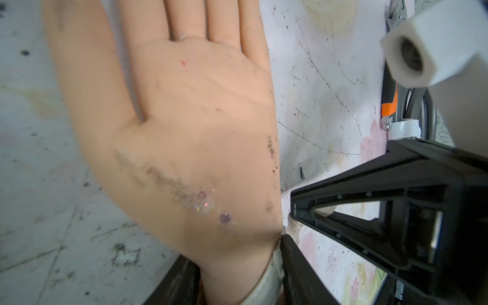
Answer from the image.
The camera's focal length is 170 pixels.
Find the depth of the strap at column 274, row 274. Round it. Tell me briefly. 8cm.
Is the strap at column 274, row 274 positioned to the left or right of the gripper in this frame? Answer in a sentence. Pretty sure it's right.
